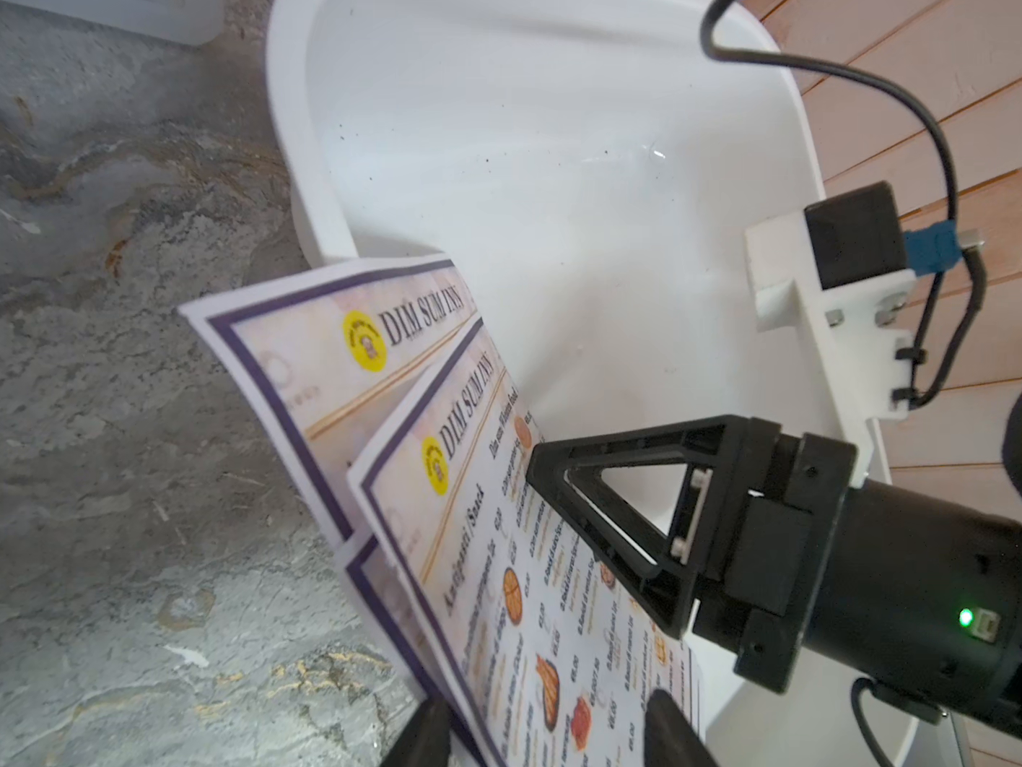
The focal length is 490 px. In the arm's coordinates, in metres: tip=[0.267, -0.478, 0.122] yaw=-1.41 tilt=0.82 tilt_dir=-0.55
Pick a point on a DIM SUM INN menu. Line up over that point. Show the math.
DIM SUM INN menu: pixel (555, 658)
Spot straight below the gripper: (499, 684)
Offset right in the picture ≈ 0.034 m
Offset up in the picture ≈ -0.007 m, after correcting for the viewing angle (in raw pixels, the point is above the landing spot)
Picture right, in the arm's axes = (cos(yaw), sin(yaw)) = (cos(-1.41), sin(-1.41)) = (0.160, -0.987)
Picture up, in the arm's axes = (-sin(yaw), cos(yaw)) = (0.987, 0.160)
Move = offset right × picture right + offset up × picture up = 0.034 × (0.160, -0.987) + (-0.007) × (0.987, 0.160) = (-0.001, -0.035) m
Target = tip + move = (0.267, -0.478) + (-0.001, -0.035) = (0.266, -0.513) m
Distance to move = √((-0.001)² + (-0.035)²) = 0.035 m
Lined up before the move (within 0.02 m)? 0.035 ≥ 0.02, so no
